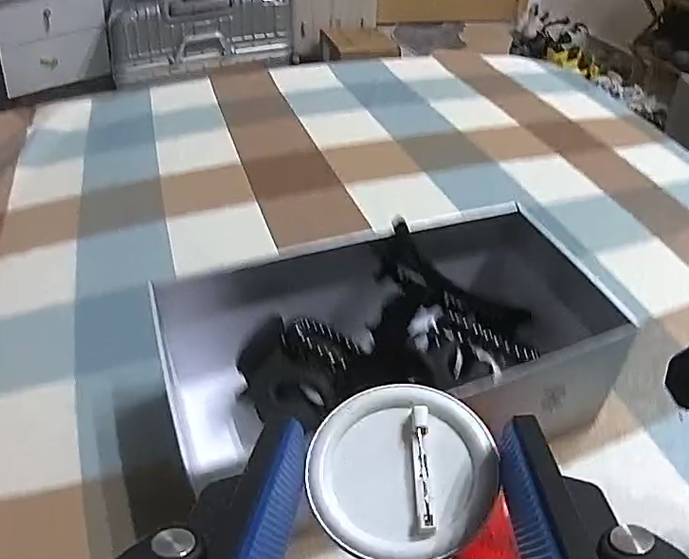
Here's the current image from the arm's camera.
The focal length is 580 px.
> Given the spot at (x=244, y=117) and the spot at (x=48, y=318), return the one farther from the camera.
spot at (x=244, y=117)
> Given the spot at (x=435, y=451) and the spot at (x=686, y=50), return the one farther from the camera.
spot at (x=686, y=50)
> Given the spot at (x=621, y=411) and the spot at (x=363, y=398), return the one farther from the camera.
spot at (x=621, y=411)
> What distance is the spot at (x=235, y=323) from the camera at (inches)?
10.3
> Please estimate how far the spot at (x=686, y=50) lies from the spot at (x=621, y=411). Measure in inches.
65.9
